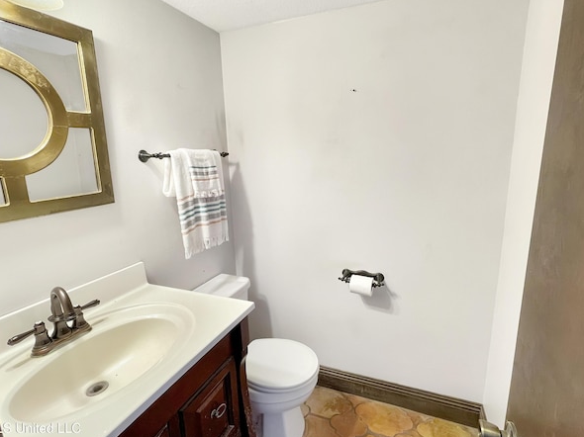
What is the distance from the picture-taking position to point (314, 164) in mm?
1671

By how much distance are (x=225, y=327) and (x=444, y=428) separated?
55.7 inches

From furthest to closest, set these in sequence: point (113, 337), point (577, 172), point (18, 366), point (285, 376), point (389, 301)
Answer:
point (389, 301), point (285, 376), point (113, 337), point (18, 366), point (577, 172)

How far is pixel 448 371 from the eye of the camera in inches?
64.6

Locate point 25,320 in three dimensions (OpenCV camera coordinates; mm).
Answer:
(-851, 327, 1006)

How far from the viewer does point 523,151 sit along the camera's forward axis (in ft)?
3.79

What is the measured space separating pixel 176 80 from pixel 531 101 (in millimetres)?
1514

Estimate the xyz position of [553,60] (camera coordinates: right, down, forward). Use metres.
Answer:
(0.78, -0.47, 0.88)

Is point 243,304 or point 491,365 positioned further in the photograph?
point 491,365

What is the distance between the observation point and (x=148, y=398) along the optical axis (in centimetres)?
76

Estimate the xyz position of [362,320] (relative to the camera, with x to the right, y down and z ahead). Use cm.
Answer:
(41, 59, 177)

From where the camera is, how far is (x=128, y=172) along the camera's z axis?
1.32 metres

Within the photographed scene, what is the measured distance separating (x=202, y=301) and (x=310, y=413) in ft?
3.49

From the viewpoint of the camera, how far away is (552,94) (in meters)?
0.62

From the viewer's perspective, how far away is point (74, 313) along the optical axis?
39.4 inches

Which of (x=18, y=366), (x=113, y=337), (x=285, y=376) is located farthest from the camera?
(x=285, y=376)

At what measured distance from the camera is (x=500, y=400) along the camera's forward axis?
4.19 feet

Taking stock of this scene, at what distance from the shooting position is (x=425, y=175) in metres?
1.46

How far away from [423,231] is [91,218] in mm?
1467

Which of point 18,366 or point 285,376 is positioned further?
point 285,376

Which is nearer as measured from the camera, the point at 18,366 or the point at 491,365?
the point at 18,366

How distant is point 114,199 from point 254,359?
98cm

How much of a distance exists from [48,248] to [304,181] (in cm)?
115
